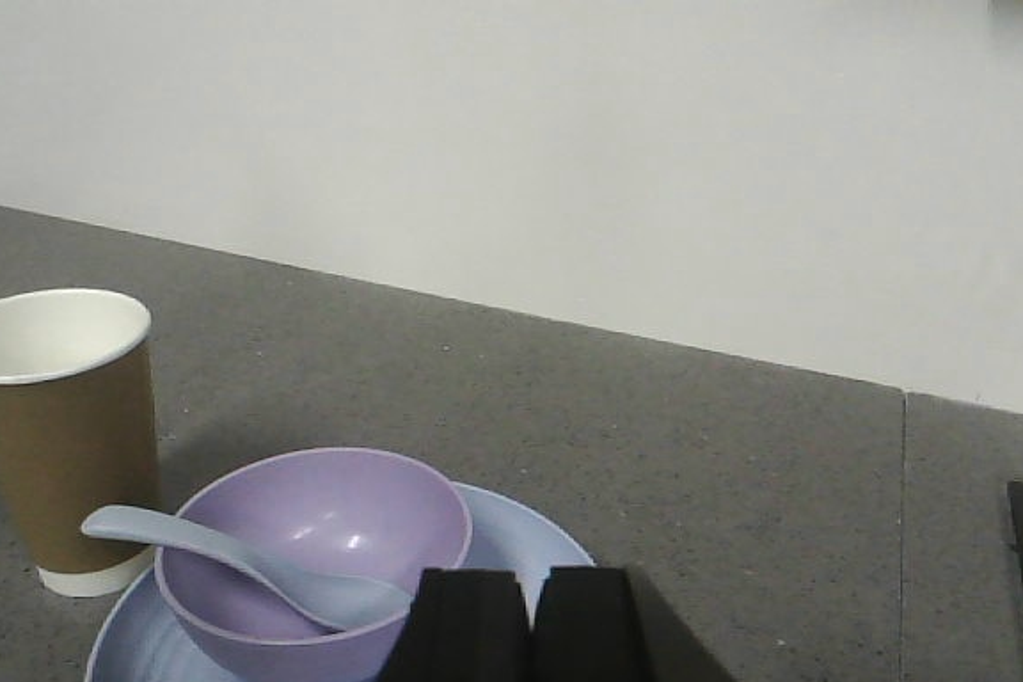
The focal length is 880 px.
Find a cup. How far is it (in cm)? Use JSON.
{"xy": [59, 443], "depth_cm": 38.2}
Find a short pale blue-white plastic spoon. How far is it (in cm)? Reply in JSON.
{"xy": [343, 602], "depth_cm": 41.2}
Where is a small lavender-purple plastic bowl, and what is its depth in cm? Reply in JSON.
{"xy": [343, 510], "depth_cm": 44.5}
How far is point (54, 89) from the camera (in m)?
0.808
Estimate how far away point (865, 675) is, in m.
0.411
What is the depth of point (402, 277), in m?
0.769
